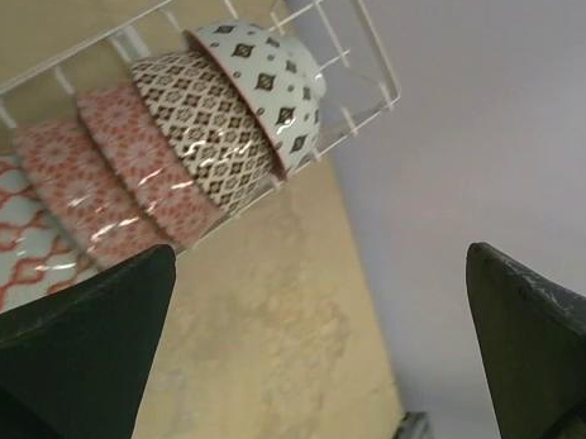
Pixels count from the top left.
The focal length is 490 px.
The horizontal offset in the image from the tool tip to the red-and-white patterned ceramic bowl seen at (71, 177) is 0.13 m left.
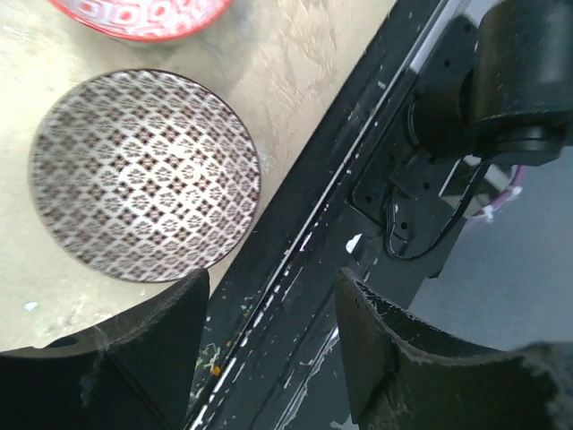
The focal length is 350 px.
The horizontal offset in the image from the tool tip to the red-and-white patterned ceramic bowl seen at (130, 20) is 0.09 m left.
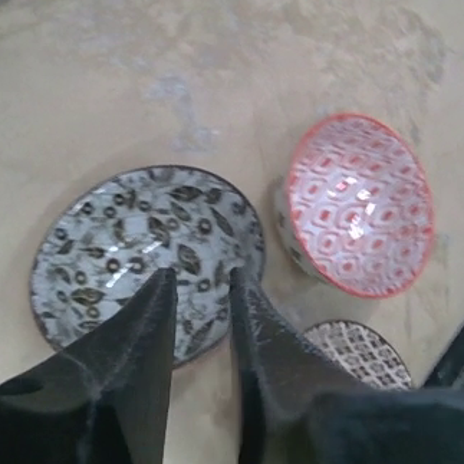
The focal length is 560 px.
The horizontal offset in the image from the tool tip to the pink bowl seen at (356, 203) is 0.10 m right.
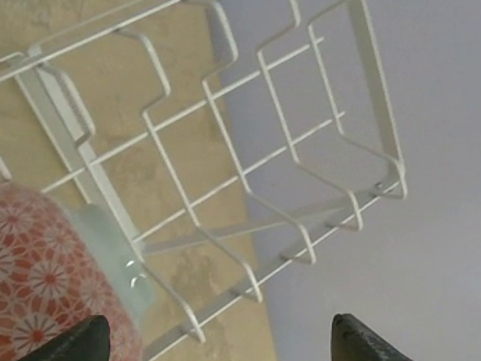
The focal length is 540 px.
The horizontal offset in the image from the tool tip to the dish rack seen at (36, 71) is 0.12 m left.
